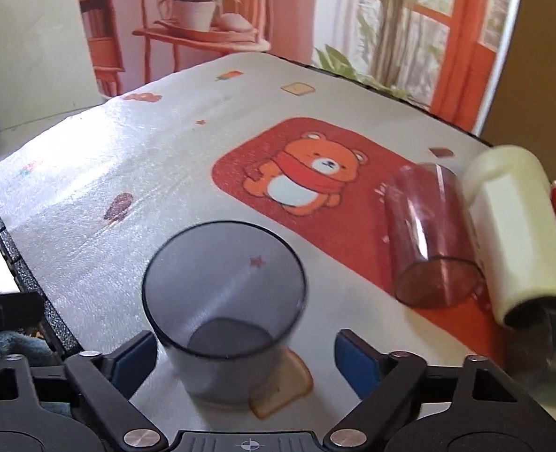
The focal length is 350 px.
Input: camera to the white mat @ (150, 150) distance pls
Use centimetres. No need to be exact.
Output: around 36 centimetres
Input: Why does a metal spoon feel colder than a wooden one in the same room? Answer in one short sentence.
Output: Metal conducts heat away from your hand faster than wood does.
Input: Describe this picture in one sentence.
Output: A black gripper is near a grey cup on a pale mat printed with a cartoon bear in a scarf, with a dark red cup and a cream cup off to the right.
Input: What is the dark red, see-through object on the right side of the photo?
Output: It is a cup.
Input: Compute the norm of the vector from the cream cup @ (519, 230) to the white mat @ (150, 150). Use centimetres. No need to be exact.
Output: around 36 centimetres
Input: What is the direct line distance between the spot at (187, 96) and the spot at (432, 246)? Use centimetres. No need to be exact.
Output: around 38 centimetres
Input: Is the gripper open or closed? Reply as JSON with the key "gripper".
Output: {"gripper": "open"}
